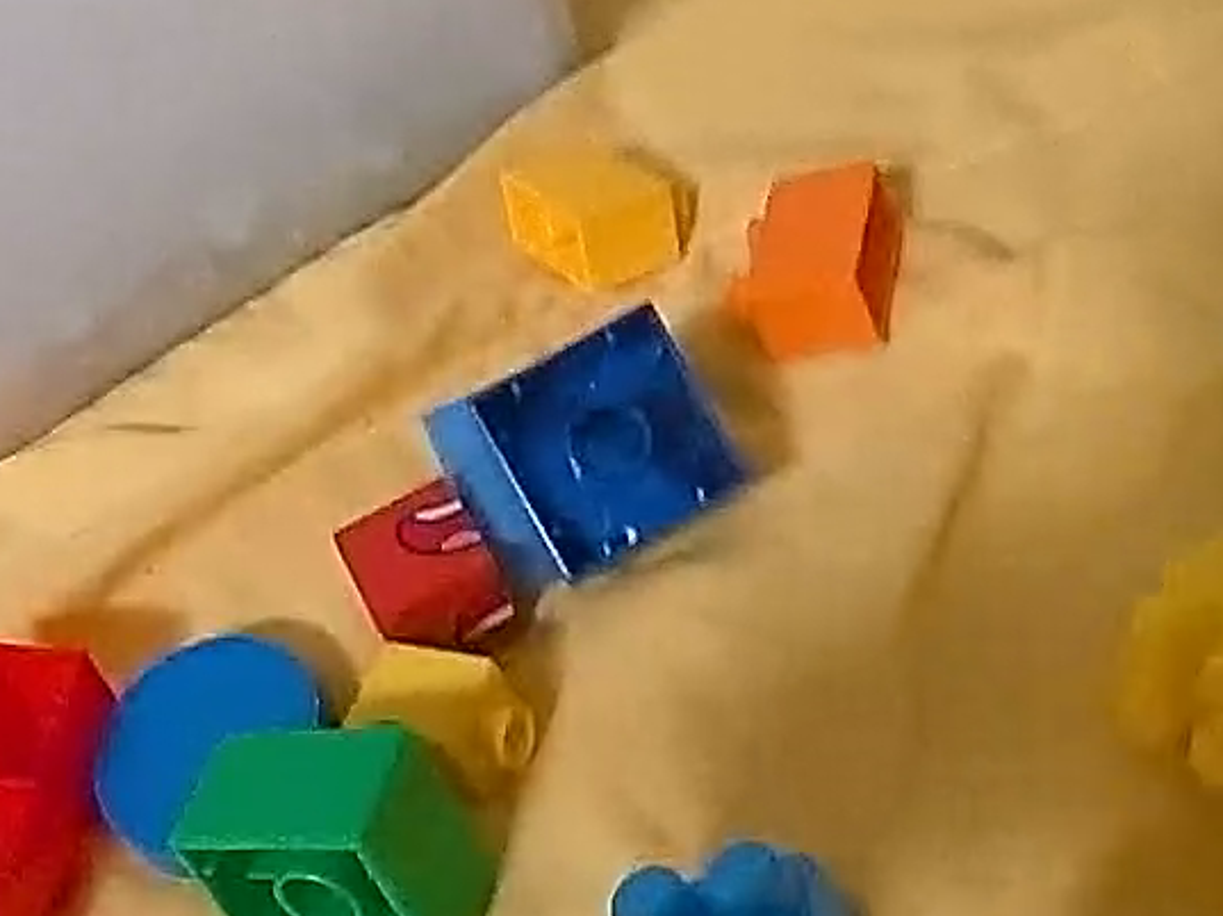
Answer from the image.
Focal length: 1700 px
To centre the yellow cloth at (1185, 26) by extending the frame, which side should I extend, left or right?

right

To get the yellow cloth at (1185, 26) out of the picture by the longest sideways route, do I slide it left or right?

left

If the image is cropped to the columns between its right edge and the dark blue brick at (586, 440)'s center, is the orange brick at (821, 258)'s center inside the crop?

yes

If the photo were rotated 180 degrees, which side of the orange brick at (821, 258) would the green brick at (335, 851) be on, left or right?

right

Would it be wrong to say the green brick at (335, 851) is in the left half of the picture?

no

